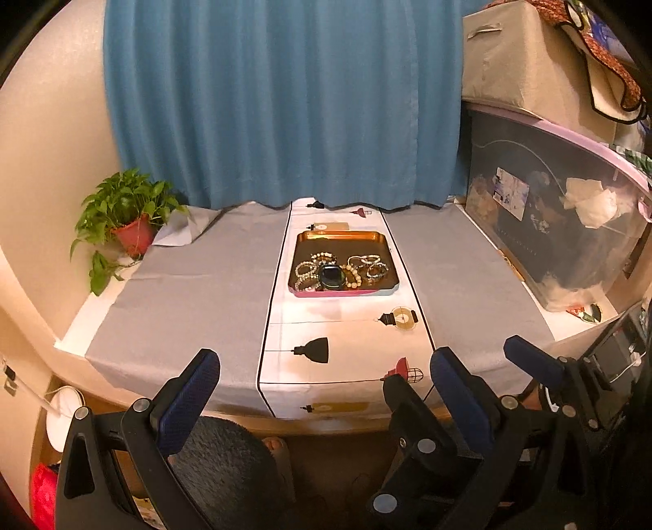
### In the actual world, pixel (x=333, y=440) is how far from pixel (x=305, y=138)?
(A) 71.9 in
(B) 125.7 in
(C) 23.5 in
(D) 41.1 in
D

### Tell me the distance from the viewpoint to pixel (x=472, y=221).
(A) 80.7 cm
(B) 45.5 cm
A

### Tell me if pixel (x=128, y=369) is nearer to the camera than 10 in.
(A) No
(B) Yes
A

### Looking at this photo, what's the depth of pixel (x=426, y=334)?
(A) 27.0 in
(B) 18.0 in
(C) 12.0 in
B

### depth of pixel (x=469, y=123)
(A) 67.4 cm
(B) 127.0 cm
A

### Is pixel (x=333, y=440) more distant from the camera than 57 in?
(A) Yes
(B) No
B

